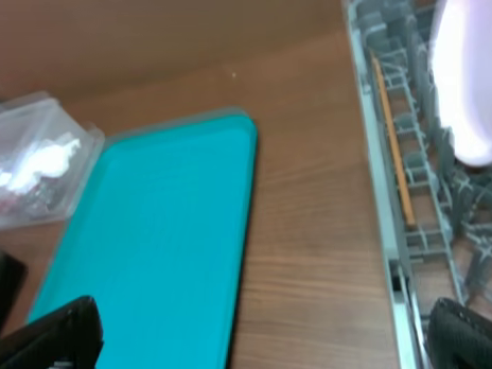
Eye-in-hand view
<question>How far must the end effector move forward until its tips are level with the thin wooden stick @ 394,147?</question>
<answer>around 27.4 centimetres</answer>
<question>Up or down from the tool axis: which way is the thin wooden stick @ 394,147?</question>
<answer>down</answer>
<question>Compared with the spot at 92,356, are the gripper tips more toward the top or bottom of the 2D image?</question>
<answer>top</answer>
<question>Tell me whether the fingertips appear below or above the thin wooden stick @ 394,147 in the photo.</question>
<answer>below</answer>
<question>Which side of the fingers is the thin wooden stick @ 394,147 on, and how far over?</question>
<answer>right: 13.6 centimetres</answer>
